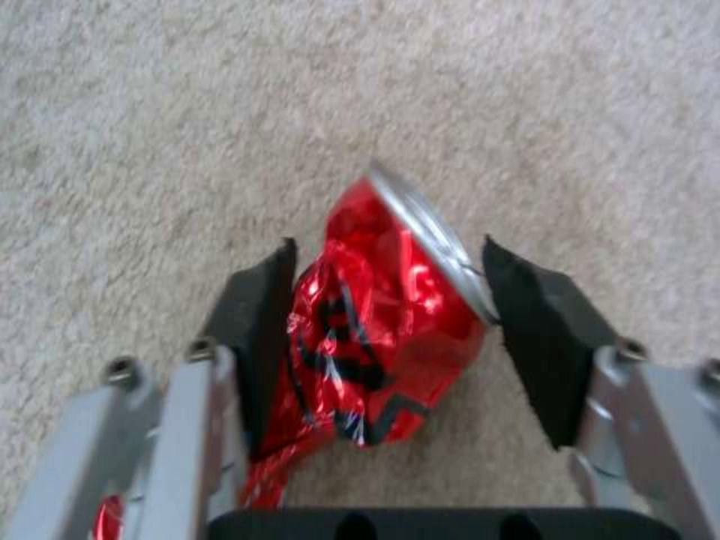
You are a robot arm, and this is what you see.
viewer distance to point (179, 118): 17.7 centimeters.
range to point (511, 211): 16.0 centimeters.
point (568, 411)/point (589, 192) closer to camera: Point (568, 411).
camera range to point (349, 140): 17.1 centimeters.
point (148, 259) distance to camera: 16.1 centimeters.
